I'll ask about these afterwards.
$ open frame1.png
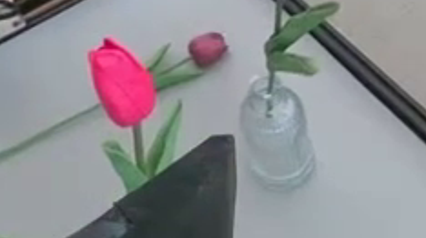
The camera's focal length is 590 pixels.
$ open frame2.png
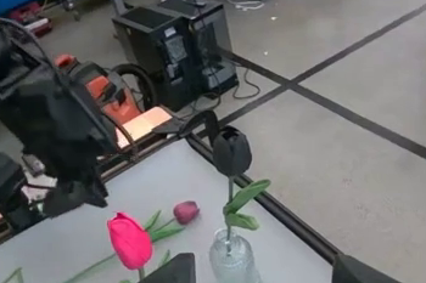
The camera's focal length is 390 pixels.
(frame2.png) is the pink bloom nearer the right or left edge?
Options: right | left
left
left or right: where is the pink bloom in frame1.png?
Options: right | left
left
